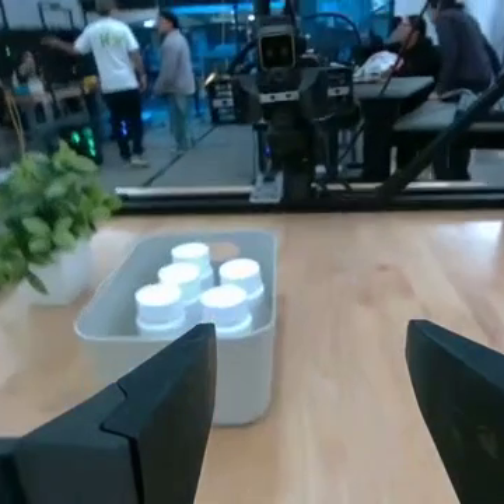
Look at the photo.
Find the distance between the white cap at pixel (x=224, y=300) and the camera.
[1] 21.7 inches
[2] 8.7 inches
[3] 13.8 inches
Answer:
3
How wide must the gripper open to fit around the white cap at pixel (x=224, y=300)?
[1] 0.8 inches
[2] 0.5 inches
[3] 0.3 inches
[4] 1.3 inches
Answer:
4
